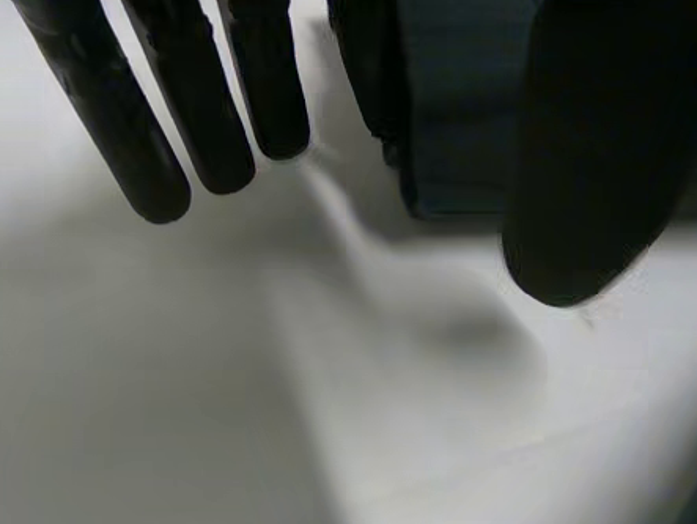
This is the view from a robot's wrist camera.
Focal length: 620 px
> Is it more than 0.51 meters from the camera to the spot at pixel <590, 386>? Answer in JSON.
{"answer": false}
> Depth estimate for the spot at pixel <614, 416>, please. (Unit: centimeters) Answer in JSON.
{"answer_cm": 19.9}
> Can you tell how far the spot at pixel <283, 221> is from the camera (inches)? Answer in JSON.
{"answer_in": 9.8}
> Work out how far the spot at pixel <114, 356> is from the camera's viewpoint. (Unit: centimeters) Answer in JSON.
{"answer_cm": 20.4}
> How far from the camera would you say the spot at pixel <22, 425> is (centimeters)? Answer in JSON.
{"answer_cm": 18.7}
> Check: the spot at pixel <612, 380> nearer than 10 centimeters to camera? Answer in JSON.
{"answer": false}
